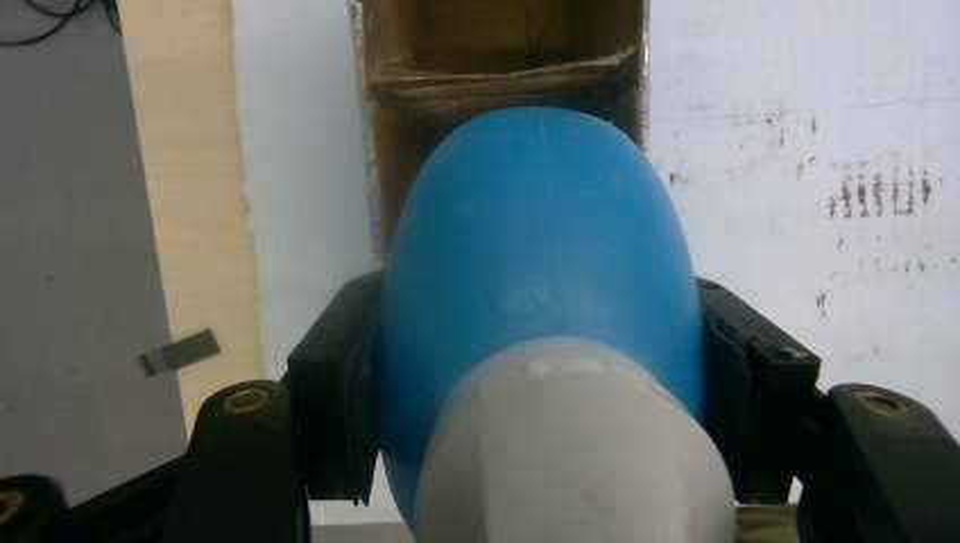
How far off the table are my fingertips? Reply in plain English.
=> The tips are 248mm up.
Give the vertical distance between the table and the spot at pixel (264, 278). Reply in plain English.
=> It's 0mm up.
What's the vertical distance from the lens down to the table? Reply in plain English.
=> The camera is at 359mm.
